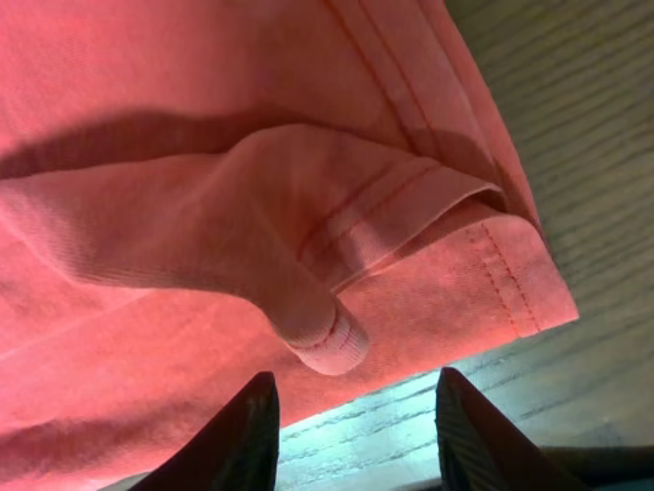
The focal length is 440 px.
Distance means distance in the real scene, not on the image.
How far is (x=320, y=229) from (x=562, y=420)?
0.375 feet

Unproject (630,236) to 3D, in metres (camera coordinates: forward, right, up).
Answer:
(0.132, 0.095, 0.003)

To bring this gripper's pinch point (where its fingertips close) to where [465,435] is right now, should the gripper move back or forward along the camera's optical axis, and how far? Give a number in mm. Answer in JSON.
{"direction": "back", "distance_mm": 24}

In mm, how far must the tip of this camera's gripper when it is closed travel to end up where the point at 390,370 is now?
50

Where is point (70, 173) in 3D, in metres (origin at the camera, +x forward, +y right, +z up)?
(0.117, -0.066, 0.018)

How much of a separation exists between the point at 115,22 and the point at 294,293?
87mm

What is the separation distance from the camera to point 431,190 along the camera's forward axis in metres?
0.114

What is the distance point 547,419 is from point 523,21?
132 millimetres

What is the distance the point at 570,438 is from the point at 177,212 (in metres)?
0.156

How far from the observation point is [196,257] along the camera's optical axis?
95 mm

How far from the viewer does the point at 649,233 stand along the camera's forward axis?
0.131 m

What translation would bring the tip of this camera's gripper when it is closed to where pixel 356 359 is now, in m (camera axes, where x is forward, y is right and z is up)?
(0.024, 0.002, 0.004)

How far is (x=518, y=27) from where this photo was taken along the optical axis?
0.378ft

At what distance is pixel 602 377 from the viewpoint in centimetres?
14.8

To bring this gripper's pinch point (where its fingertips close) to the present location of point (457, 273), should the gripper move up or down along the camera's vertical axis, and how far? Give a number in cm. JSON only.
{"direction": "up", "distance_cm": 2.6}

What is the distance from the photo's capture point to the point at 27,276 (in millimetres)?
135

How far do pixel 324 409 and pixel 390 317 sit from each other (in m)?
0.042

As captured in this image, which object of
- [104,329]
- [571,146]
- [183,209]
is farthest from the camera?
[104,329]

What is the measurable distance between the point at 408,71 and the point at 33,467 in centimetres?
17.9

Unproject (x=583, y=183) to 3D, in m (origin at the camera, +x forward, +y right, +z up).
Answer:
(0.127, 0.077, 0.019)

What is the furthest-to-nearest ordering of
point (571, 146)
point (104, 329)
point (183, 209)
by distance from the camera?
point (104, 329), point (571, 146), point (183, 209)

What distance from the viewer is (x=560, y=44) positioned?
116mm

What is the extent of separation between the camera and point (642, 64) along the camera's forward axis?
0.382 feet

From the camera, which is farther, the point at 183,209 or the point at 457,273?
the point at 457,273

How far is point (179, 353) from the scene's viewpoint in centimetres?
14.9

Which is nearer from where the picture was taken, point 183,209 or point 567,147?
point 183,209

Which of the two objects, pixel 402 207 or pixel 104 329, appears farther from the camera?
pixel 104 329
